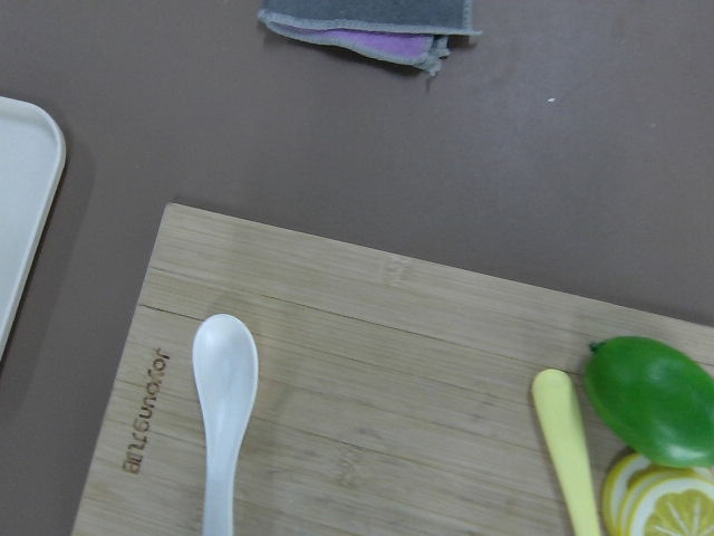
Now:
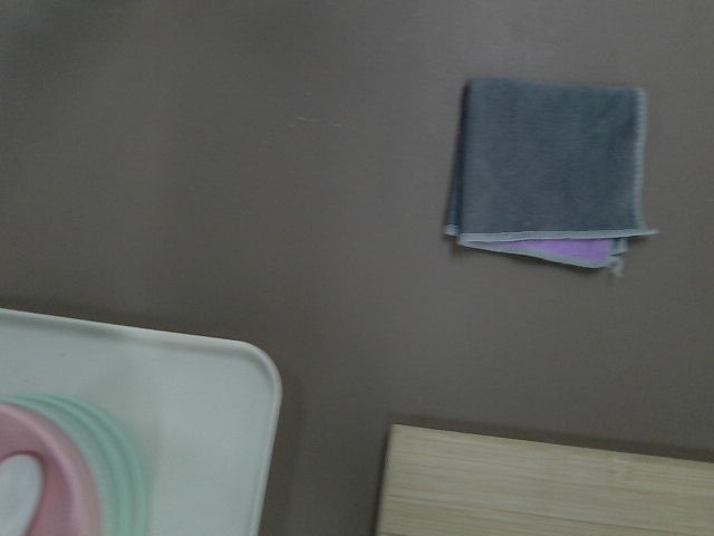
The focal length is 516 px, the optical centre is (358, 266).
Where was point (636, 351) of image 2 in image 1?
[440, 155]
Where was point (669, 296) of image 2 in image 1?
[486, 102]
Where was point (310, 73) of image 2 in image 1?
out of view
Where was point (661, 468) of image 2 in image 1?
[438, 269]
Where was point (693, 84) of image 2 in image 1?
out of view
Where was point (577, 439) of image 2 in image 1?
[362, 238]
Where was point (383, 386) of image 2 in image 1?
[171, 168]
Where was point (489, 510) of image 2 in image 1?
[251, 293]
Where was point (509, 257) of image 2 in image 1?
[323, 50]
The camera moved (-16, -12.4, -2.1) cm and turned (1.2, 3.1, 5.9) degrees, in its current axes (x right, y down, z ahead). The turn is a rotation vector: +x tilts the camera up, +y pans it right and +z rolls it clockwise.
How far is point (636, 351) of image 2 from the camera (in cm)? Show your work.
Match in image 1: (440, 155)
Lens distortion: small
Corrected for the turn = (440, 155) rotated by (-1.2, -3.1, -5.9) degrees = (400, 161)
Shift in x = 400 - 636 = -236 px
Pixels from centre = 400 - 358 = 42 px
Depth = (focal length * move right - pixels from centre * move ahead) / shift = (516 * (-16) - 42 * (-2.1)) / (-236) = (-8256 - (-88.2)) / (-236) = -8167.8 / (-236) = 34.6 cm
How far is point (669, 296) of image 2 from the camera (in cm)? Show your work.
Match in image 1: (486, 102)
Lens distortion: small
Corrected for the turn = (486, 102) rotated by (-1.2, -3.1, -5.9) degrees = (439, 105)
Shift in x = 439 - 669 = -230 px
Pixels from centre = 439 - 358 = 81 px
Depth = (focal length * move right - pixels from centre * move ahead) / shift = (516 * (-16) - 81 * (-2.1)) / (-230) = (-8256 - (-170.1)) / (-230) = -8085.9 / (-230) = 35.2 cm
